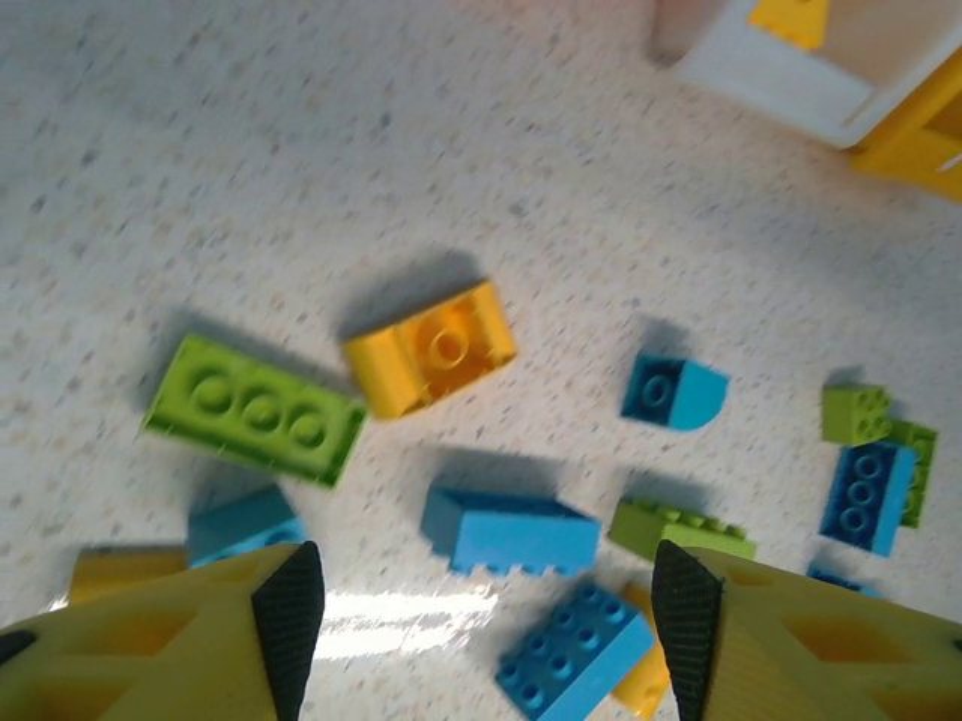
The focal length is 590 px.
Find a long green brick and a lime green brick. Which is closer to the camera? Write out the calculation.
Long green brick: at (226, 401), depth ~ 18.5 cm
Lime green brick: at (642, 524), depth ~ 26.0 cm
Compare the depths: 18.5 < 26.0
Answer: long green brick
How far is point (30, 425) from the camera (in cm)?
17.0
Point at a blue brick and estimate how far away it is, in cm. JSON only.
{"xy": [573, 660], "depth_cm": 23.9}
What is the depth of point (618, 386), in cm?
27.1
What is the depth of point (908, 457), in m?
0.333
